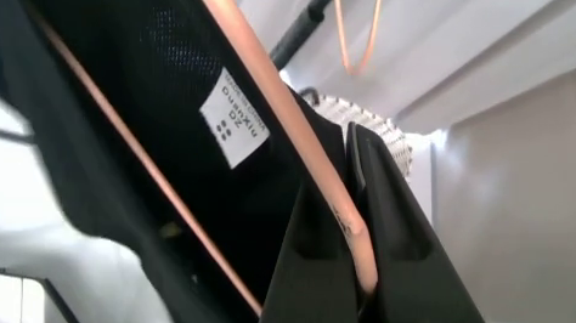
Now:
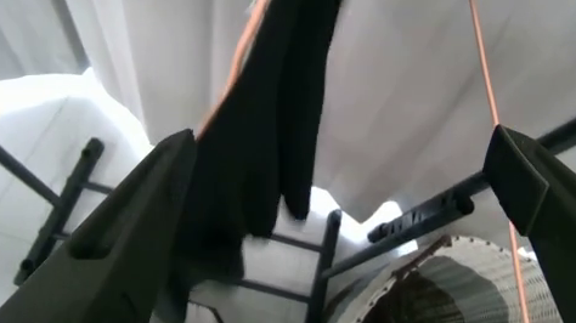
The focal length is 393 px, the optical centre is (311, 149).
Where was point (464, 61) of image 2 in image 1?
out of view
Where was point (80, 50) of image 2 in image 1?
out of view
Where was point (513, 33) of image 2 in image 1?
out of view
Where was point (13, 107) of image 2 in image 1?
out of view
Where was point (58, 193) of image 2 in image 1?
out of view
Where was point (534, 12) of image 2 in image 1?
out of view
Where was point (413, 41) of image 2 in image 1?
out of view
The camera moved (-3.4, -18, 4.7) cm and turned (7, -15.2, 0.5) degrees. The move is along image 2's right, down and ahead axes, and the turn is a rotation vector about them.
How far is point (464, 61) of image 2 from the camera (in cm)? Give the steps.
In image 1: out of view, so can't triangulate
Depth: about 66.0 cm
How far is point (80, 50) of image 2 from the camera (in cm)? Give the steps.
In image 1: out of view, so can't triangulate
Depth: about 99.3 cm
